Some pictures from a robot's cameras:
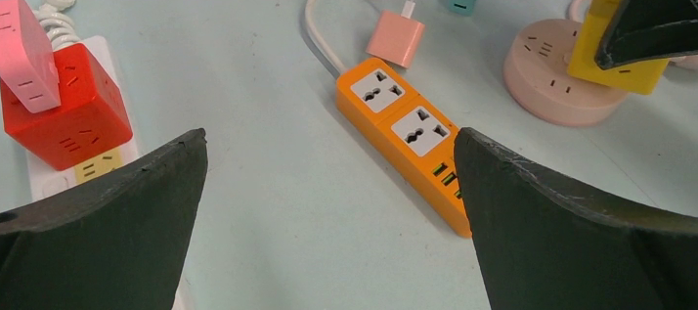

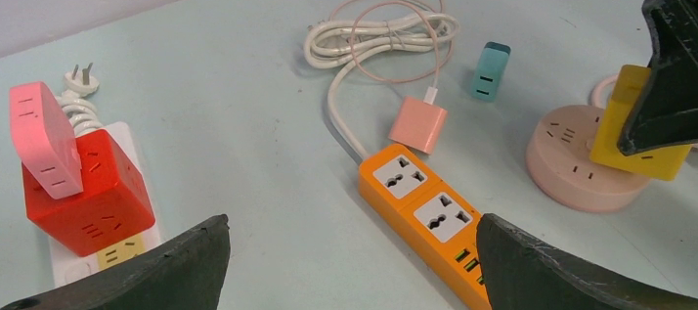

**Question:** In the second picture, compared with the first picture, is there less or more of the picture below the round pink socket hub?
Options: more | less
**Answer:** less

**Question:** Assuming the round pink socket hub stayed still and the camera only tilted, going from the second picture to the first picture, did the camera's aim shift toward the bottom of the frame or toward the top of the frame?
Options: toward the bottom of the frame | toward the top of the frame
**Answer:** toward the bottom of the frame

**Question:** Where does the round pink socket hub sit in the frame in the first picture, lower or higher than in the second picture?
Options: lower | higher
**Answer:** higher

